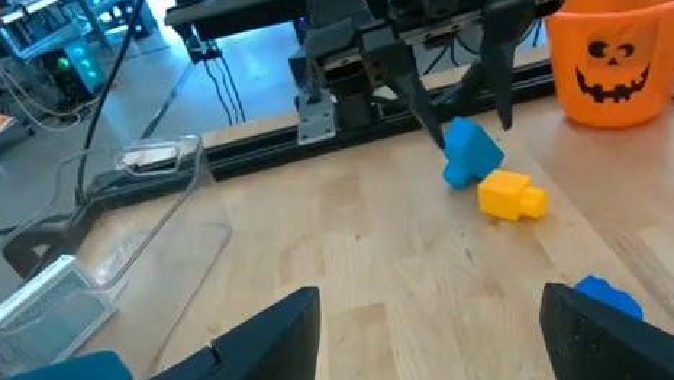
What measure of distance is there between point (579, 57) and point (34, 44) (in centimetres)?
495.4

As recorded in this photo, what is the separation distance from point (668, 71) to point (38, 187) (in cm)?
360.4

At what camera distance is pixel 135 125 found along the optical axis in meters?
3.594

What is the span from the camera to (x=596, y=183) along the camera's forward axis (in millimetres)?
423

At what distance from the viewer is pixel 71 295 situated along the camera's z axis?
0.423m

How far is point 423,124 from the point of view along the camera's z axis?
0.316 meters

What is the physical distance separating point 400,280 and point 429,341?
7.0 centimetres

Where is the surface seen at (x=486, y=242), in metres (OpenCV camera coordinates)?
(0.131, 0.046, 0.399)

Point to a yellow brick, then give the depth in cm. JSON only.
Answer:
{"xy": [512, 195], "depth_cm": 39.8}

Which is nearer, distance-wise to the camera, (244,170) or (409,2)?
(409,2)

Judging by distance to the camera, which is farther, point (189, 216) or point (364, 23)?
point (189, 216)

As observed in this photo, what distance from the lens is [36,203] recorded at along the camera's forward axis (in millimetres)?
3034

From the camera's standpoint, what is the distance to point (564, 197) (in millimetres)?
418

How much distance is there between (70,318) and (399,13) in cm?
36.9

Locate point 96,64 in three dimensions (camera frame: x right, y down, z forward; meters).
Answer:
(-2.236, -1.166, 4.700)

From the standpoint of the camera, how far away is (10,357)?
0.382 m

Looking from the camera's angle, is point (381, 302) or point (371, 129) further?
point (371, 129)

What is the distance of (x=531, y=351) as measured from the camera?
0.298 meters
